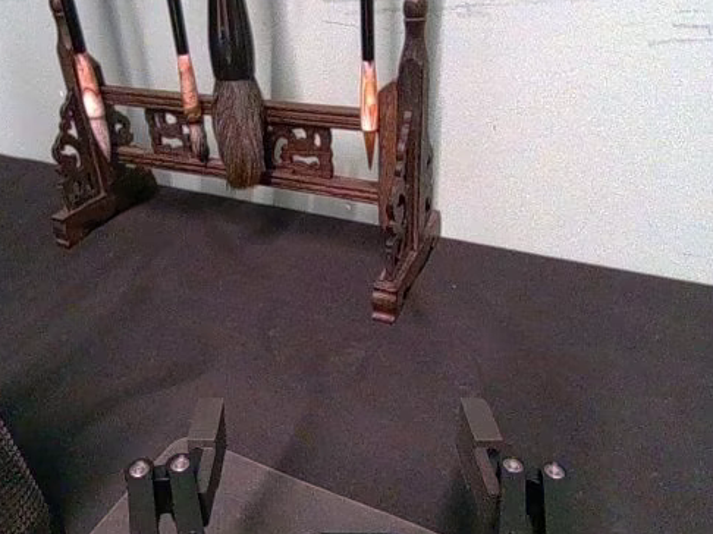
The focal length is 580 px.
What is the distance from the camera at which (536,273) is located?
0.365 m

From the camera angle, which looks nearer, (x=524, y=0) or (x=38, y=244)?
(x=524, y=0)

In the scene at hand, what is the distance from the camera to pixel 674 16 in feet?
0.938

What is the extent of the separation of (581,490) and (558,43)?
0.223 metres

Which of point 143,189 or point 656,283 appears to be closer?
point 656,283

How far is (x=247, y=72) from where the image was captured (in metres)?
0.315

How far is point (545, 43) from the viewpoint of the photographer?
0.315 m

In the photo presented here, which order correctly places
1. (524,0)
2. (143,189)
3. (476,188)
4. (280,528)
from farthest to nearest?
(143,189), (476,188), (524,0), (280,528)

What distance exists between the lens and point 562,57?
316 mm

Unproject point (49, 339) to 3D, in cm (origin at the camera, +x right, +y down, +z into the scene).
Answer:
(-18.1, 4.3, 33.0)

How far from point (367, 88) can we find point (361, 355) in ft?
0.463

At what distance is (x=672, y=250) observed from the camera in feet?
1.135

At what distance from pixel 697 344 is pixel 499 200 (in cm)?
13.4

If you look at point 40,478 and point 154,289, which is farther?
point 154,289

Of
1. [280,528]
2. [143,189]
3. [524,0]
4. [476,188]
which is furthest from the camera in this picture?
[143,189]

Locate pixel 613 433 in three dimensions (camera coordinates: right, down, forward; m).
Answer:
(0.112, 0.072, 0.263)

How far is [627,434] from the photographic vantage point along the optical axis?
262 mm

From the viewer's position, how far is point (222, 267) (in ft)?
1.260

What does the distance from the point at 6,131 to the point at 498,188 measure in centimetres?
49.9

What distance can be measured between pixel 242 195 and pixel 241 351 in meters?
0.182

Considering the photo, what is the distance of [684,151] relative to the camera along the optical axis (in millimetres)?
316

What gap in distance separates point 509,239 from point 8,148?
515 millimetres

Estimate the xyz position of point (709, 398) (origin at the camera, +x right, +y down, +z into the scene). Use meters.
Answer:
(0.161, 0.060, 0.278)
